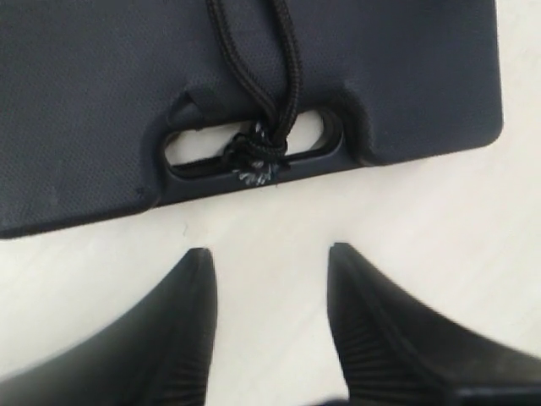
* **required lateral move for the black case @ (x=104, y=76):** Left.
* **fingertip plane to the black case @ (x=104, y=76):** 95 mm.
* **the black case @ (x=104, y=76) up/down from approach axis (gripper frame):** 51 mm up.
